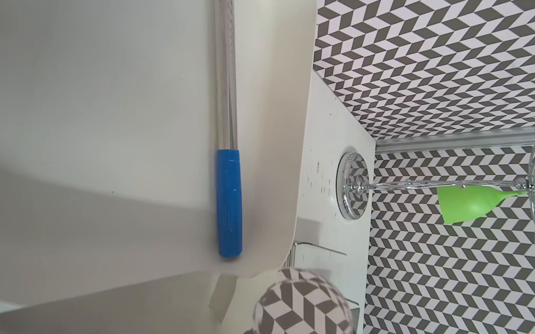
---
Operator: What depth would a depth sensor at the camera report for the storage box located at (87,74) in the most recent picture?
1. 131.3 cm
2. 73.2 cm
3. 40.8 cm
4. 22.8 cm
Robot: 4.
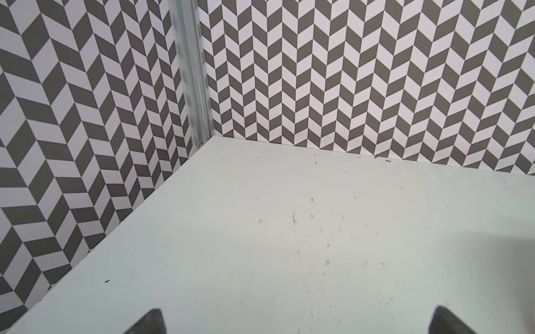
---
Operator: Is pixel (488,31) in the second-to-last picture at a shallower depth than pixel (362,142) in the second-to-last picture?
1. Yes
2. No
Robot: 1.
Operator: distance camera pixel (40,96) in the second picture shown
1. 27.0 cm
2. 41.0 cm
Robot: 1.
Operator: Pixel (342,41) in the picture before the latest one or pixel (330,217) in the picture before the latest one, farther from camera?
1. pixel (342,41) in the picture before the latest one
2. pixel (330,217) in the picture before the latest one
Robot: 2.
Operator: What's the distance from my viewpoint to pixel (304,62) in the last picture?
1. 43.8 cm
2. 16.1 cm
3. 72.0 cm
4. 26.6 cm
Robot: 1.
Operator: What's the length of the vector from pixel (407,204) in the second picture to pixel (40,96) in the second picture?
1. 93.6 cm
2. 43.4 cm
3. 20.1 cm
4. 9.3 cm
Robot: 2.
